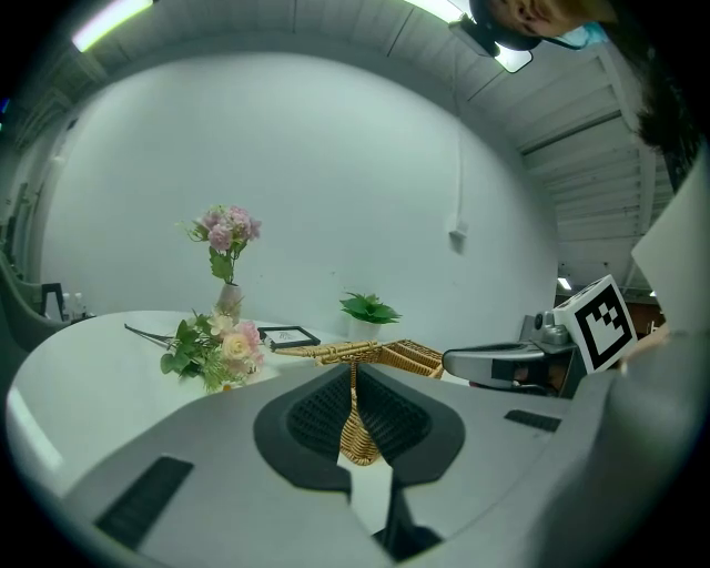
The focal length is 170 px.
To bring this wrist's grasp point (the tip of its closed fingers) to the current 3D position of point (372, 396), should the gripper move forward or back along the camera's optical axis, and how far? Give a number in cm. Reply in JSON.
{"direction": "back", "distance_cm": 2.6}

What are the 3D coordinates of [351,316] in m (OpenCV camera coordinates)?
(-0.014, 0.111, 0.534)

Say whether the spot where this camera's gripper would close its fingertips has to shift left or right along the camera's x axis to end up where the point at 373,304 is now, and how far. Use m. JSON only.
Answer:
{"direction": "right", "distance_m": 0.049}

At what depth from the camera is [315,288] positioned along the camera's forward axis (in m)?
0.590

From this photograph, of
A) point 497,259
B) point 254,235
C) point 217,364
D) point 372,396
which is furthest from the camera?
point 497,259

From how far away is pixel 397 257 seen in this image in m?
0.675

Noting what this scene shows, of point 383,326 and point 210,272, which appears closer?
point 210,272

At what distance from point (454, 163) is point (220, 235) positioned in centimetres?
112.9

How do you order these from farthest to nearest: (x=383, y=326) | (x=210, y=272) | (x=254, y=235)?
(x=383, y=326) > (x=210, y=272) > (x=254, y=235)

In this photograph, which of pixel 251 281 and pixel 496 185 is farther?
pixel 496 185

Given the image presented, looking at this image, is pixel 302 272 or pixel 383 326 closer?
pixel 302 272

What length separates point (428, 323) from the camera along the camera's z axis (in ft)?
2.414

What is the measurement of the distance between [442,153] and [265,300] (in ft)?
3.700

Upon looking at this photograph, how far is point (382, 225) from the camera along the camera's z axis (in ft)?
2.132

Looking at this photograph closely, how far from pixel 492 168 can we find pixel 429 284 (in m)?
1.074

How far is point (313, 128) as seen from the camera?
21.72 inches

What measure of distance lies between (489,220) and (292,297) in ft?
3.897

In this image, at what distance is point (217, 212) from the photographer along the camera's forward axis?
0.856 feet

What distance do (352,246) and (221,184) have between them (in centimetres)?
56.1

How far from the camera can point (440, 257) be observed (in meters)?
0.741

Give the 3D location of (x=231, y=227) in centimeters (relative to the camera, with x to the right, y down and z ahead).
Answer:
(-21.2, -9.4, 24.2)

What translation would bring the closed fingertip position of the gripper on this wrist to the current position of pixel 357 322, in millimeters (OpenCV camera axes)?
(0, 71, 403)

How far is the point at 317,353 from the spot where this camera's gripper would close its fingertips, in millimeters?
147

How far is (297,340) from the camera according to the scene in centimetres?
44.8

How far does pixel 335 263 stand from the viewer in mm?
606

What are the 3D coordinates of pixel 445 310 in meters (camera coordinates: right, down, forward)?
(0.443, 0.136, 0.762)

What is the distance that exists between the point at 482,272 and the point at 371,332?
784mm
